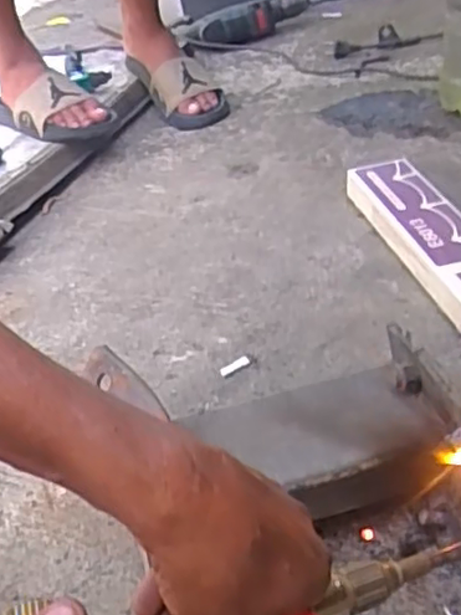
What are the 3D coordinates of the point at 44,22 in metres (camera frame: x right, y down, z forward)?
(-0.538, -0.822, 2.199)

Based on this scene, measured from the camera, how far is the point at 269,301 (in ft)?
2.699

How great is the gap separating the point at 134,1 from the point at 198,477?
3.772 ft

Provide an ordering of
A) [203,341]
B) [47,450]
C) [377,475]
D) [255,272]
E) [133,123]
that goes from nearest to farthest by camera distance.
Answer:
[47,450] → [377,475] → [203,341] → [255,272] → [133,123]

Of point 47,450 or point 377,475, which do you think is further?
point 377,475

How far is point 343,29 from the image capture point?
1568mm

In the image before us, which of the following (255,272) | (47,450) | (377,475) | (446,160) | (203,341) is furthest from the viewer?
(446,160)

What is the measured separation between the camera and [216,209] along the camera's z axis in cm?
102.9

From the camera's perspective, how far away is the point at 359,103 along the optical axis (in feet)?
3.989

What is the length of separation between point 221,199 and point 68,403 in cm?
79.6

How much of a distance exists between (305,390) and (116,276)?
406 millimetres

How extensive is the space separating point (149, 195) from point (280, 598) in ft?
2.814

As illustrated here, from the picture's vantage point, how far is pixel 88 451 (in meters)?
0.272

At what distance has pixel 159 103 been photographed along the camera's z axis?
1.305 m

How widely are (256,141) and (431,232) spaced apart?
446mm

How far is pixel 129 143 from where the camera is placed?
4.160ft

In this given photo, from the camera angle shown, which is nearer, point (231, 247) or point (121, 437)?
point (121, 437)

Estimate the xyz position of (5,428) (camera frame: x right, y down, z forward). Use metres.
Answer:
(-0.082, 0.044, 0.272)

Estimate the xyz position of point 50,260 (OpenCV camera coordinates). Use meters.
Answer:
(-0.239, -0.062, 1.000)

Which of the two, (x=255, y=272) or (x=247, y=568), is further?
(x=255, y=272)

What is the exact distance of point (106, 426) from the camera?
0.278m

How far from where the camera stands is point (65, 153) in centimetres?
118.0

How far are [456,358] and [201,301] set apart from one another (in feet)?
0.965
